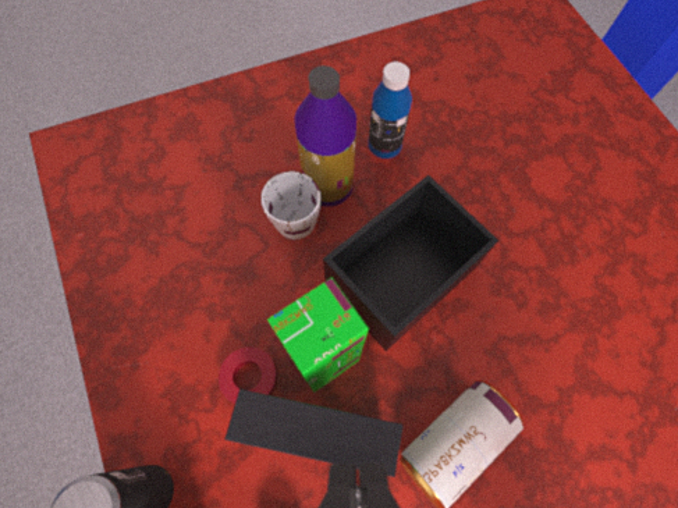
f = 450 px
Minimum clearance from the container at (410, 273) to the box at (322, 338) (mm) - 25 millimetres
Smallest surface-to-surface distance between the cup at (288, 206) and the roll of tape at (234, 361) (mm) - 141 millimetres
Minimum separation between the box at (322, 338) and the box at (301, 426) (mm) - 20 millimetres
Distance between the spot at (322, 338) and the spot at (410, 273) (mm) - 232 millimetres
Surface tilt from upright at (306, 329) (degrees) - 90°
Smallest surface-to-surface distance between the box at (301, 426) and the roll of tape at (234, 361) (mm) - 6 millimetres
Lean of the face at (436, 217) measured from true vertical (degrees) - 0°
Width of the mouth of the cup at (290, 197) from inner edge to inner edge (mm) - 65 millimetres
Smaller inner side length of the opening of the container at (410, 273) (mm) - 99 millimetres
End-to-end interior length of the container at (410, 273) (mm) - 149 millimetres
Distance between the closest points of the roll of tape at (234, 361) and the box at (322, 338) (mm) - 19 millimetres
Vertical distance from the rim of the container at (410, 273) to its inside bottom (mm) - 86 millimetres
